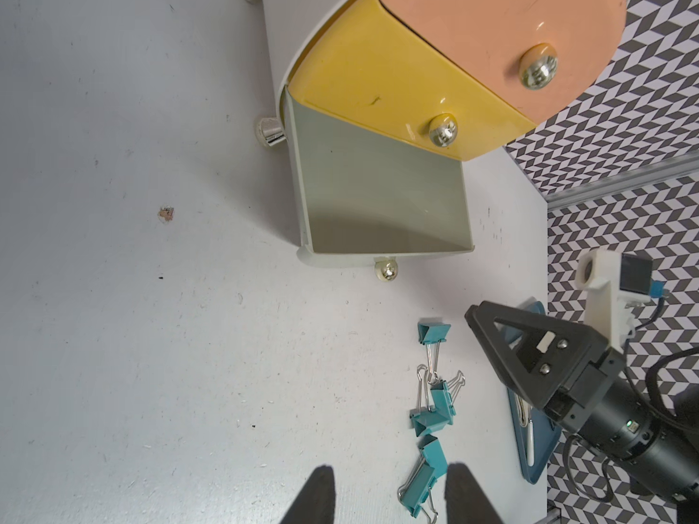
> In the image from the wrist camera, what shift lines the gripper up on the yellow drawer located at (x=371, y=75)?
0.2cm to the left, 11.1cm up
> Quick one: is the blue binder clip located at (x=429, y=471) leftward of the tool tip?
Nope
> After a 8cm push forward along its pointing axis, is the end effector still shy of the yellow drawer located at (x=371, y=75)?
Yep
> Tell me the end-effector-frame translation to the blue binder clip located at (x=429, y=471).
6.7cm to the right, 28.0cm down, 20.0cm forward
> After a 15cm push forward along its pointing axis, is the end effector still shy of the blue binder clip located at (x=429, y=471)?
Yep
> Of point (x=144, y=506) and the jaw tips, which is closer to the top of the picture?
The jaw tips
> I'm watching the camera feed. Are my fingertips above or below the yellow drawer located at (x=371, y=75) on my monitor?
Below
